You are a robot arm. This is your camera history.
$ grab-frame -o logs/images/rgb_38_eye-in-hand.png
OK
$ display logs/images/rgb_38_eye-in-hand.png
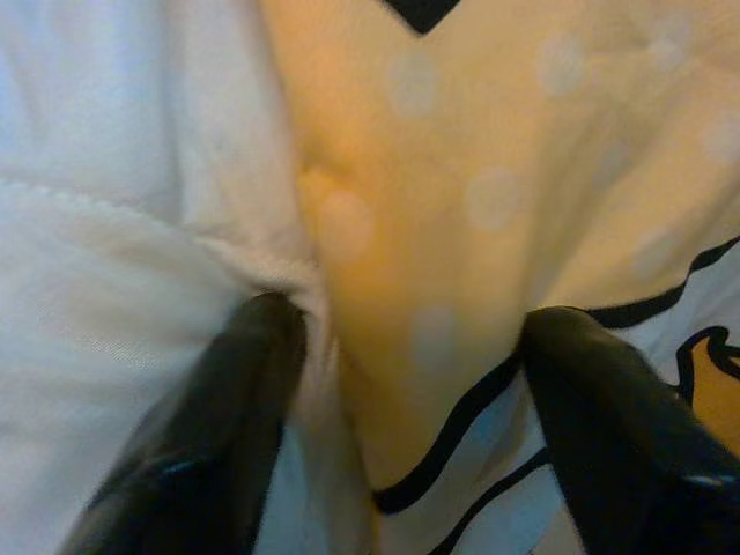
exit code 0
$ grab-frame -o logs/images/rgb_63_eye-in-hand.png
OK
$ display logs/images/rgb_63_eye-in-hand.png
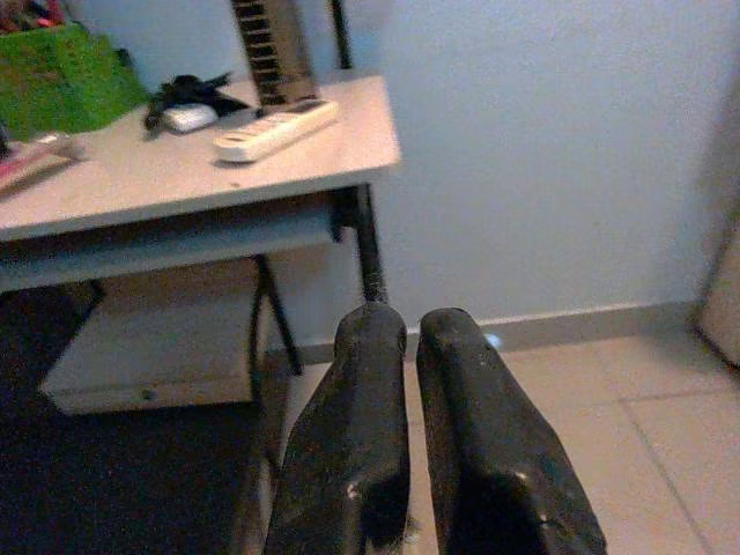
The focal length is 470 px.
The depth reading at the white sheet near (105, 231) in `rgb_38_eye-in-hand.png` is 3.1 inches.
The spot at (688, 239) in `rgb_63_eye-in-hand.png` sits 38.3 inches from the camera.
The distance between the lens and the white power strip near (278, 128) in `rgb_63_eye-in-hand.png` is 17.5 inches.
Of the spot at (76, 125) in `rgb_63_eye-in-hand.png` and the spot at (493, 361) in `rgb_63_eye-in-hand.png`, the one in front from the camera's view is the spot at (493, 361) in `rgb_63_eye-in-hand.png`.
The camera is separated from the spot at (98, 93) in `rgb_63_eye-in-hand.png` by 25.4 inches.
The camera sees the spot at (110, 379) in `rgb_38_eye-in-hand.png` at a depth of 3.3 inches.
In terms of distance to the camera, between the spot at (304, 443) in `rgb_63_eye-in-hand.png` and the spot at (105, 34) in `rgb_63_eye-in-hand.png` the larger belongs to the spot at (105, 34) in `rgb_63_eye-in-hand.png`.
